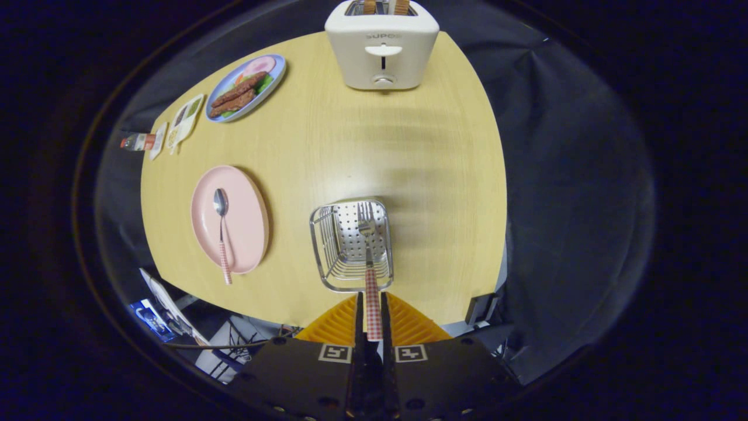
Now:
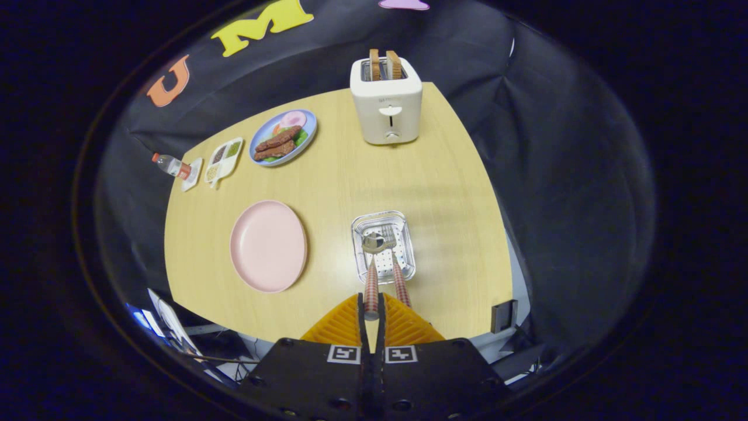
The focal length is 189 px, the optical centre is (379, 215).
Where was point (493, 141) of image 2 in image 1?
[503, 101]
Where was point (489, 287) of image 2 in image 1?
[473, 279]
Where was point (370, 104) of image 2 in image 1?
[353, 41]
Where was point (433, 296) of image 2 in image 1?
[410, 283]
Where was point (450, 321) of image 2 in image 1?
[425, 309]
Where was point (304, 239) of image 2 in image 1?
[263, 212]
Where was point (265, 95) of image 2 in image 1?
[238, 46]
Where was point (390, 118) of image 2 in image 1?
[382, 59]
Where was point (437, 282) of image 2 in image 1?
[416, 269]
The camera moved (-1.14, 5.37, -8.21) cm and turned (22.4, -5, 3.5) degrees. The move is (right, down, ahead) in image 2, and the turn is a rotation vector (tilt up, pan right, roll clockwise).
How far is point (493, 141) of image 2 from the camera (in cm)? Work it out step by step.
In image 1: (503, 101)
Lens distortion: too large to triangulate
Depth by eye ≈ 69.0 cm
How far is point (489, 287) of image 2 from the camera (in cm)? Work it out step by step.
In image 1: (473, 279)
Lens distortion: too large to triangulate
Depth by eye ≈ 27.5 cm
